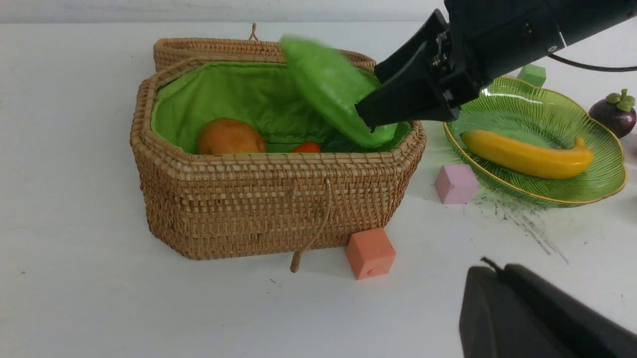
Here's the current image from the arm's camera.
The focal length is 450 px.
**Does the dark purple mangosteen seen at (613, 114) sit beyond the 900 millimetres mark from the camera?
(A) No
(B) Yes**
A

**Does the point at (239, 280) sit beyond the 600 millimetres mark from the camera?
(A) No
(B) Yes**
A

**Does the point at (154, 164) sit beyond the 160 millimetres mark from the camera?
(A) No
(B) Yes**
B

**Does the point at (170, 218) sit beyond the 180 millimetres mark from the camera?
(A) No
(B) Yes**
B

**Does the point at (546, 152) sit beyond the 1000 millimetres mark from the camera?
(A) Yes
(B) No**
B

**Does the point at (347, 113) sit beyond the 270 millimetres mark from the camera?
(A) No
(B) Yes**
B

